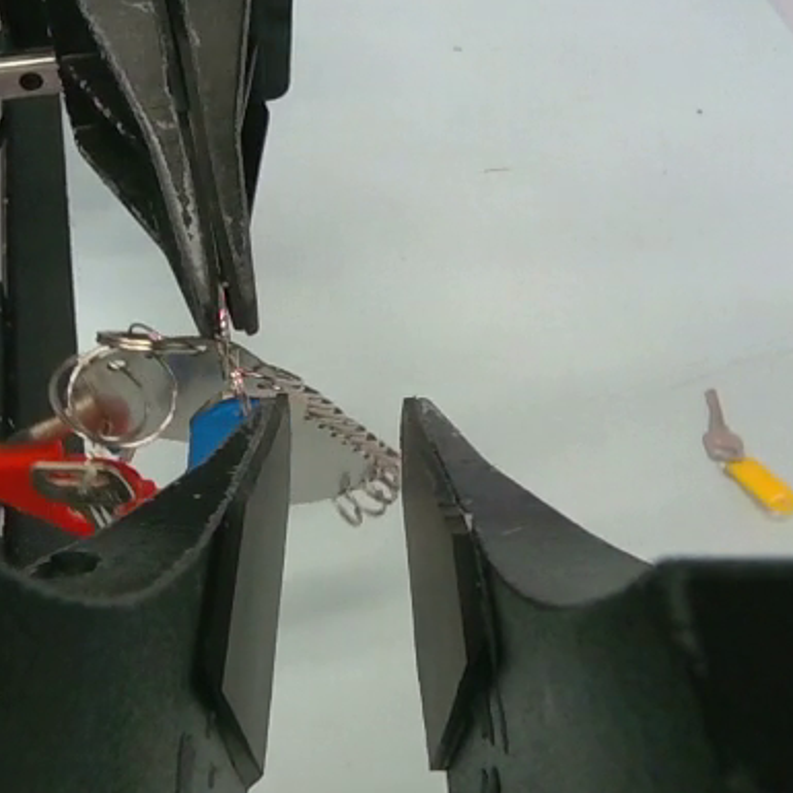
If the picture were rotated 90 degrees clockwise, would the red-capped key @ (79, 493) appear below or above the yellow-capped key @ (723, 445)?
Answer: above
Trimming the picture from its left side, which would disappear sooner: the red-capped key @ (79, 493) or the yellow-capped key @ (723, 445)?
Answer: the red-capped key
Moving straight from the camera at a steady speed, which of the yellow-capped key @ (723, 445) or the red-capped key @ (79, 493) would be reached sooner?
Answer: the red-capped key
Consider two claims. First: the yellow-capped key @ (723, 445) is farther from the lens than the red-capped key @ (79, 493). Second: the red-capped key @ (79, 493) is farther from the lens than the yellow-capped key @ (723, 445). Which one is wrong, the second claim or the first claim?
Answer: the second claim
